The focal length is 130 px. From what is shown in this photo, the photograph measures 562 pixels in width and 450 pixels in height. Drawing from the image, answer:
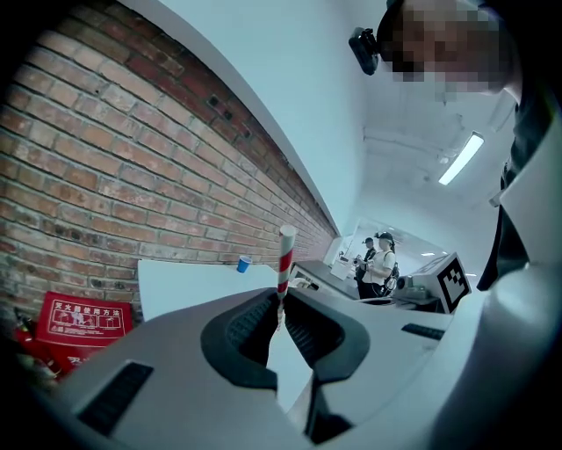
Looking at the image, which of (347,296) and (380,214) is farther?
(380,214)

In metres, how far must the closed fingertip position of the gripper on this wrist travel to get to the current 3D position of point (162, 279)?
0.508

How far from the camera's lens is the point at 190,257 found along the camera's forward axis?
53.5 centimetres

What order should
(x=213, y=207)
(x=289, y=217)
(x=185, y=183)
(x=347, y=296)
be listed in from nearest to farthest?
1. (x=185, y=183)
2. (x=213, y=207)
3. (x=289, y=217)
4. (x=347, y=296)

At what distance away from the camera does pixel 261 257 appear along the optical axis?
1.003 metres

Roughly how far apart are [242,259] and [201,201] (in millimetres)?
384

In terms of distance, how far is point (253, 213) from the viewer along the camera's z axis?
0.762 m

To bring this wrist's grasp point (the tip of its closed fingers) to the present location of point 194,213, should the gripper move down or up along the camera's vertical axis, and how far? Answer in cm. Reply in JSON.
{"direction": "up", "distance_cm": 9.3}

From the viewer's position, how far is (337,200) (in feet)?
5.129

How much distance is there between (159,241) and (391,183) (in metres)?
4.090

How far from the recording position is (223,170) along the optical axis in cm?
52.5

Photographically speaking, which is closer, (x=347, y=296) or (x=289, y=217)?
(x=289, y=217)

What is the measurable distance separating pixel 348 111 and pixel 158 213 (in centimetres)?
156.2

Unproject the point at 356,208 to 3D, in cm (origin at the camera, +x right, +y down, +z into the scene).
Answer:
(197.7, -35.9, 314.9)

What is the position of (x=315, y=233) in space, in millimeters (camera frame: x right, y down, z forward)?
(492, 150, 1817)

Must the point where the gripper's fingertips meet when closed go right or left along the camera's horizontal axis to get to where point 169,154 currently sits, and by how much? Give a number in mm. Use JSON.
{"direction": "left", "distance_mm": 381}

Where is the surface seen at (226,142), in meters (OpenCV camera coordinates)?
(-0.225, -0.331, 0.479)

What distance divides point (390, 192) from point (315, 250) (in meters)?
2.485

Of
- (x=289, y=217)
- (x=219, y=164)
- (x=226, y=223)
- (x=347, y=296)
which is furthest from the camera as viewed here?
(x=347, y=296)

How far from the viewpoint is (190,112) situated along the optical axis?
1.070ft

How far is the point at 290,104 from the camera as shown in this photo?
459 millimetres

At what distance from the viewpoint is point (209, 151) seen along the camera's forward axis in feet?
1.460

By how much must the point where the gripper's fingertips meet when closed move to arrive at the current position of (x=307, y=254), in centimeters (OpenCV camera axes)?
(39.8, 42.1, 181.1)

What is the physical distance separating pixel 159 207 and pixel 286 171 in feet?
2.393

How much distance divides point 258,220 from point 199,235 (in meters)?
0.363

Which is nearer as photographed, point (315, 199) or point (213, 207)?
point (213, 207)

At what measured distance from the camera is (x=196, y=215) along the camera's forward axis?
1.643 ft
